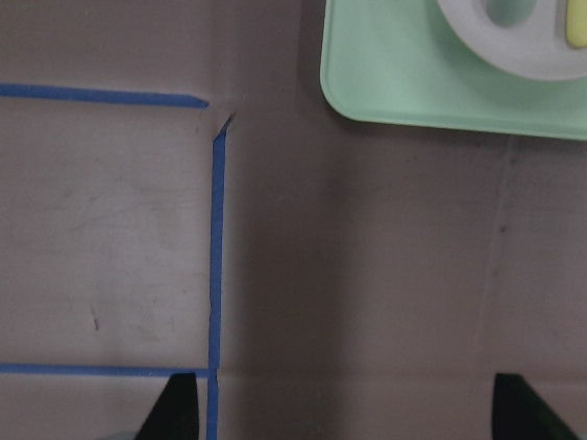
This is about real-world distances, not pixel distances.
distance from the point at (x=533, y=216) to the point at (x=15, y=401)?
approx. 50.0 cm
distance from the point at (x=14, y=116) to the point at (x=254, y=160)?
approx. 19.5 cm
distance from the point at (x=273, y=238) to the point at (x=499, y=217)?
approx. 20.1 cm
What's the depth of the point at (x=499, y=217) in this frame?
approx. 42.6 cm
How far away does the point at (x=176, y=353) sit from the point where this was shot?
approx. 44.1 cm
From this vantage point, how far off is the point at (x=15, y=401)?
approx. 44.3 cm
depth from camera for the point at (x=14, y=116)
approx. 38.9 cm
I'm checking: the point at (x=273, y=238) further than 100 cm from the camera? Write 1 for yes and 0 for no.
0
